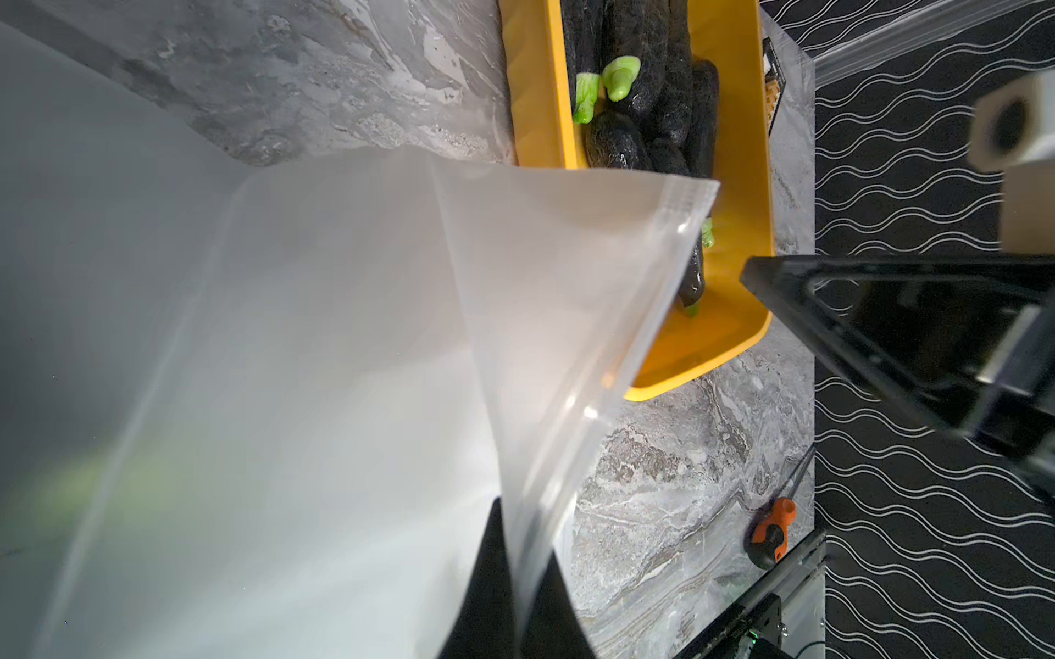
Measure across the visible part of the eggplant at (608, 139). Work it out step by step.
Physical size: about 4.1 cm
Endpoints: (585, 138), (643, 141)
Size in the image = sqrt((643 - 585)^2 + (141 - 138)^2) = 58 px
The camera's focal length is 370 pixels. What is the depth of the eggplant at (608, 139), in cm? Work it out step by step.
Distance from the camera = focal length * physical size / size in the image = 370 * 4.1 / 58 = 26.2 cm
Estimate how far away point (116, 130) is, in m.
0.146
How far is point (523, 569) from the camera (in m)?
0.071
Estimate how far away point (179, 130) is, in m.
0.157
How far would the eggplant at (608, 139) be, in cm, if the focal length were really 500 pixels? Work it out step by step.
Distance from the camera = focal length * physical size / size in the image = 500 * 4.1 / 58 = 35.3 cm
